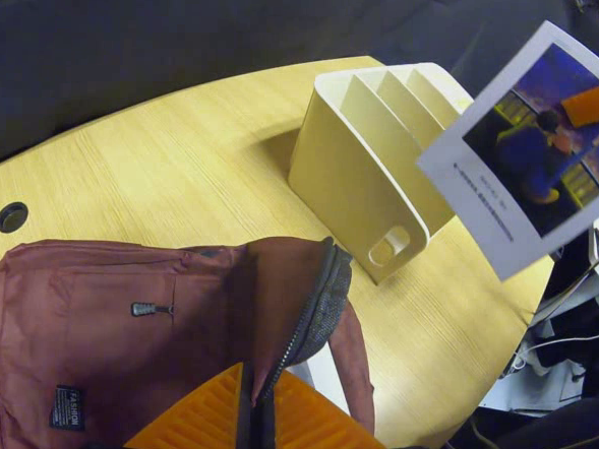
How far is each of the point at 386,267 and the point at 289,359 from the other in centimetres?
31.4

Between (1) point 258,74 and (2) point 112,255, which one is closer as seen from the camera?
(2) point 112,255

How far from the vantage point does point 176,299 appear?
0.309 meters

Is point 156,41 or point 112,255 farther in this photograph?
point 156,41

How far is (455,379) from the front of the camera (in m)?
0.391

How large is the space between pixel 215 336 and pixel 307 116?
31.9 centimetres

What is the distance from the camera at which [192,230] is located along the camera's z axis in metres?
0.421

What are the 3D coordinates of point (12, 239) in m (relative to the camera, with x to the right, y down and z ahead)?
(-0.407, 0.017, 0.332)

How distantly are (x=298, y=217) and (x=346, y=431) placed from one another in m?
0.402

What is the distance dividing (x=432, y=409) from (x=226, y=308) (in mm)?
332

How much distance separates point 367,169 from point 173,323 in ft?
0.924

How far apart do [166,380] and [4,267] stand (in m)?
0.220

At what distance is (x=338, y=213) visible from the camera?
443 millimetres

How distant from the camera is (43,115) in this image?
0.369 m

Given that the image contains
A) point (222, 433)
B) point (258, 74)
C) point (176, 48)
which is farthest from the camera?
point (258, 74)

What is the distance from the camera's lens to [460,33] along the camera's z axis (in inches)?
33.64

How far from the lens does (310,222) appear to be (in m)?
0.477

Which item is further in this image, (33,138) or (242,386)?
(33,138)

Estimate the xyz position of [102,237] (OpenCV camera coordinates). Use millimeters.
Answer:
(-263, 17, 379)

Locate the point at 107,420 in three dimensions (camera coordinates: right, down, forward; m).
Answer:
(-0.177, 0.215, 0.218)

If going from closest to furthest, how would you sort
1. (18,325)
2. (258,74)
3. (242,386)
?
(242,386), (18,325), (258,74)

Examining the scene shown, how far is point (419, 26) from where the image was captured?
791 millimetres

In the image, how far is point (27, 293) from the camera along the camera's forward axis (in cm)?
23.8
